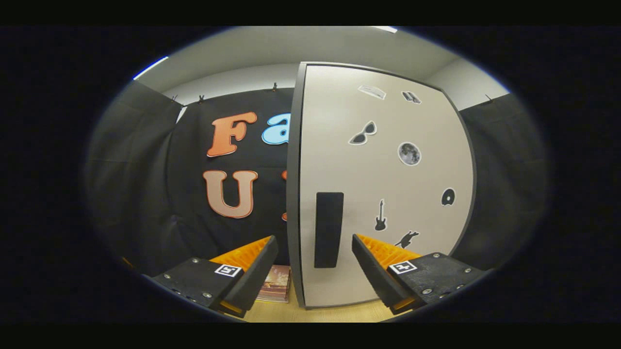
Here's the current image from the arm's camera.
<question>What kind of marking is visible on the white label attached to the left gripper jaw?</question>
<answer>A black-and-white square marker</answer>
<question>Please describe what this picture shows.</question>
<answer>A wide-angle view shows a gripper's two jaws in front of a pale, dark-edged panel with stickers on it, with large colourful letters on a black backdrop to the left.</answer>
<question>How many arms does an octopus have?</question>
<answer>An octopus has eight arms.</answer>
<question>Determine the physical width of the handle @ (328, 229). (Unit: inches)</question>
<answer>1.4 inches.</answer>
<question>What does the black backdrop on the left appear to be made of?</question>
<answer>Fabric</answer>
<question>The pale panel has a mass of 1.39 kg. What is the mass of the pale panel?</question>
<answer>1.39 kg</answer>
